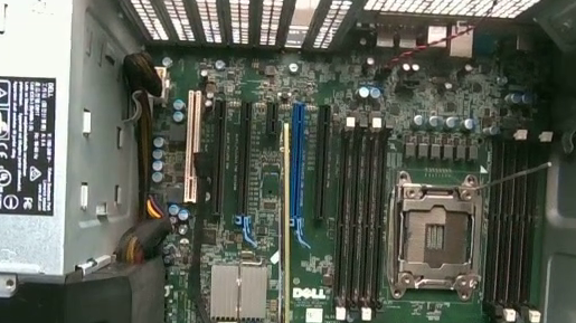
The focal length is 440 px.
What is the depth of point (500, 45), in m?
0.35
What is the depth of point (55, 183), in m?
0.21
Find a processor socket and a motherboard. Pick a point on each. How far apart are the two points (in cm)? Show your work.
Processor socket: pixel (433, 240), depth ≈ 35.7 cm
Motherboard: pixel (413, 226), depth ≈ 35.6 cm
Offset across the image ≈ 2.1 cm
Depth offset = 35.7 − 35.6 = 0.1 cm
Straight-line distance = √(offset across the image² + depth offset²) = √(2.1² + 0.1²) = 2.1 cm
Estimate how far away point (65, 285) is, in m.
0.21
